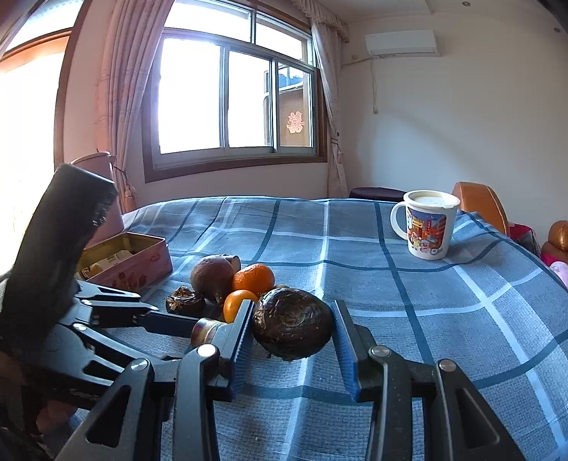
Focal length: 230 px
**Question:** What's the distance between the surface at (387, 218) and the surface at (333, 134) in mm?
**Answer:** 2148

**Question:** What's the distance between the surface at (320, 356) and the surface at (419, 317) in mm?
**Answer:** 118

**Question:** What's the distance between the surface at (352, 159) and the surface at (348, 73) in mm?
**Answer:** 1067

**Question:** What's the z-distance of the surface at (333, 134) from the camera in mm?
**Answer:** 2285

**Question:** Tell me the distance from the camera to the surface at (419, 317). Use mm.
**Answer:** 198

**Question:** Is the surface at (320, 356) nearer to the point the photo was taken from than the surface at (352, 159)?
**Answer:** Yes.

**Question:** What's the camera's distance to the surface at (222, 363) in mm?
**Answer:** 70

**Question:** What's the distance from my viewpoint to the surface at (348, 73) in mm?
**Answer:** 2172

